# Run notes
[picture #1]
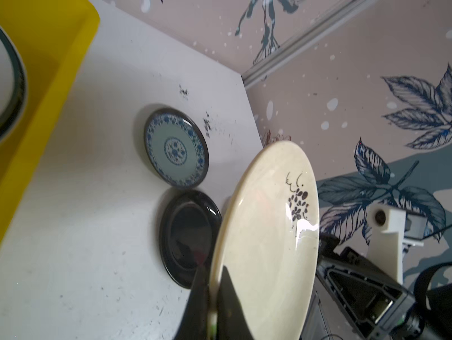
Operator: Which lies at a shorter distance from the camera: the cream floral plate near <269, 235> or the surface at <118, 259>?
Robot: cream floral plate near <269, 235>
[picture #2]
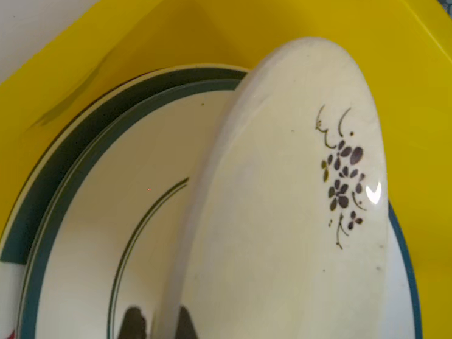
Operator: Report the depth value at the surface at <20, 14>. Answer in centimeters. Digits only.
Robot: 18.1
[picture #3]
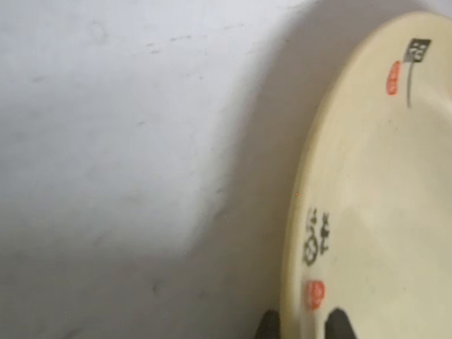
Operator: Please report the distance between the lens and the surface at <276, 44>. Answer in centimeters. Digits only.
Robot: 10.5
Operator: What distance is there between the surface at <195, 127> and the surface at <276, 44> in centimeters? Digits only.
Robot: 3.2
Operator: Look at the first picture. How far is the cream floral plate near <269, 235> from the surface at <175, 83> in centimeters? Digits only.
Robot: 38.1
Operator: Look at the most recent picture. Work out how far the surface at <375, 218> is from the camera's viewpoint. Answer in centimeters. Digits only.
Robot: 12.1
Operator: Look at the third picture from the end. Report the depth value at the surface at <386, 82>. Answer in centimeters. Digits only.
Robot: 53.9
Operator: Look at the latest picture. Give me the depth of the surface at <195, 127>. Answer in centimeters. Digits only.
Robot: 9.3
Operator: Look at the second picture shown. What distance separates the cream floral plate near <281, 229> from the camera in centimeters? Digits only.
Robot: 16.0
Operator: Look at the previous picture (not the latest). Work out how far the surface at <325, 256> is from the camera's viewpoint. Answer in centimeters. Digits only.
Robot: 18.4
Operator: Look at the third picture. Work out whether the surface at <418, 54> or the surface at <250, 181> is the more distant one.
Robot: surface at <418, 54>
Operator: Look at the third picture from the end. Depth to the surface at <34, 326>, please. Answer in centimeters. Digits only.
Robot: 16.8
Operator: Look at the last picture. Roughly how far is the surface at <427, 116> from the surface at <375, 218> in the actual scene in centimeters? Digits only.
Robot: 4.5
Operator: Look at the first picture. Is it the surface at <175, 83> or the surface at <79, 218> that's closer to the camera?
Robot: surface at <79, 218>
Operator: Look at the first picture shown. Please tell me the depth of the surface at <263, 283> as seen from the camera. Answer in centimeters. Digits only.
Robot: 14.8
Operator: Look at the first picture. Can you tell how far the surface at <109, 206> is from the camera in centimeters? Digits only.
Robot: 24.6
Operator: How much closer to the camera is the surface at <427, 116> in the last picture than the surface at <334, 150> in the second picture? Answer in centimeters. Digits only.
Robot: 3.5
